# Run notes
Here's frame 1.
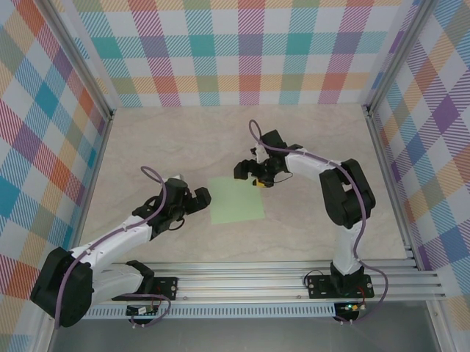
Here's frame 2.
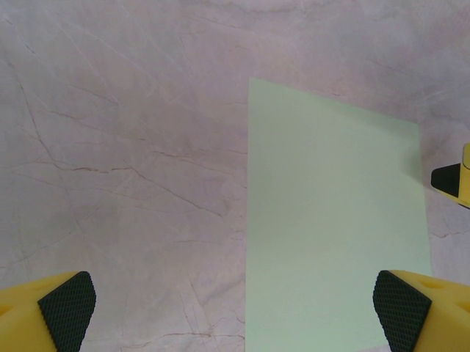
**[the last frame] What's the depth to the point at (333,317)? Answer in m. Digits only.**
0.201

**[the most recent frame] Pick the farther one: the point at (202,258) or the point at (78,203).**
point at (202,258)

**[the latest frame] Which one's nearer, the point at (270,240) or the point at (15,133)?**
point at (15,133)

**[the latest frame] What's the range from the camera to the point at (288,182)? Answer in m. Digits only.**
0.202

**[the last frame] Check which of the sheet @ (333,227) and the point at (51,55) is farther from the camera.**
sheet @ (333,227)

